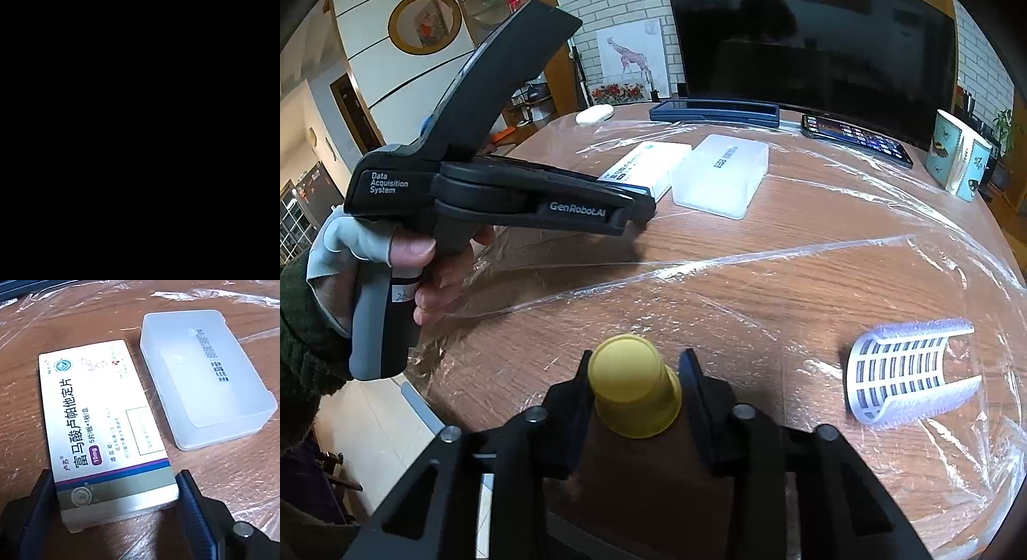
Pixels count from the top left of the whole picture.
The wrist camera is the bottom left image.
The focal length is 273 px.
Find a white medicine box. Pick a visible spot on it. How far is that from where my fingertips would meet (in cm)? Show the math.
Where the fingertips would meet: at (113, 484), depth ≈ 13.1 cm
White medicine box: at (98, 415), depth ≈ 12.0 cm
Forward = object depth - fingertip depth = 12.0 - 13.1 = -1.1 cm
Right of the fingertips ≈ -0.6 cm
Down from the fingertips ≈ -3.4 cm
Straight-line distance = sqrt(forward^2 + right^2 + down^2) = sqrt((-1.1)^2 + (-0.6)^2 + (-3.4)^2) = 3.6 cm
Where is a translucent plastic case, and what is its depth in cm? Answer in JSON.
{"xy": [205, 376], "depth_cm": 12.8}
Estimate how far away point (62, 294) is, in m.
0.20
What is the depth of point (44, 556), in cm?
10.5
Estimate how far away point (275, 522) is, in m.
0.11
